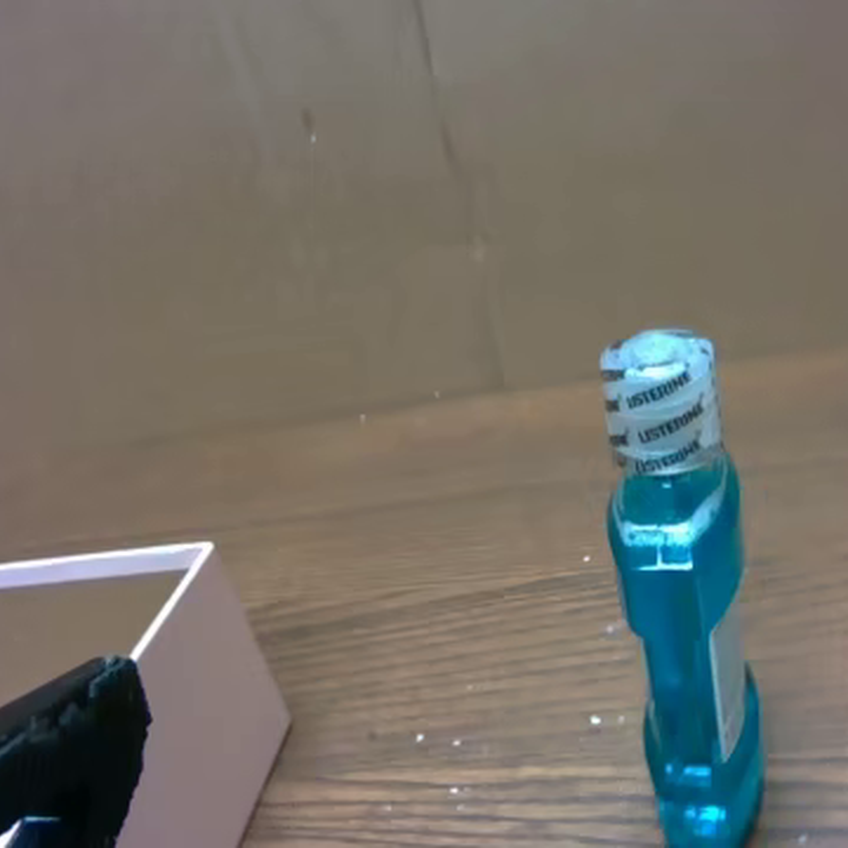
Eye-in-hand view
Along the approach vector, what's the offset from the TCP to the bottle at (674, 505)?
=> About 108mm, forward only.
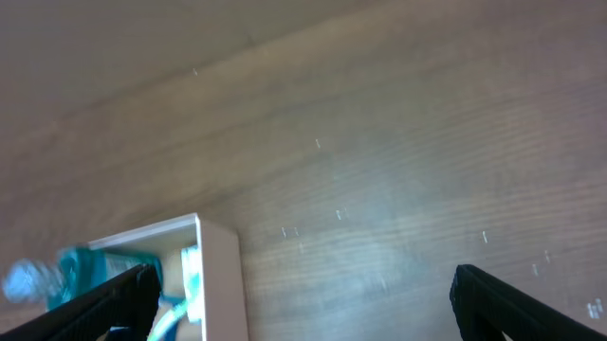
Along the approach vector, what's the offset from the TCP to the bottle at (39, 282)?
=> About 137mm, forward only.
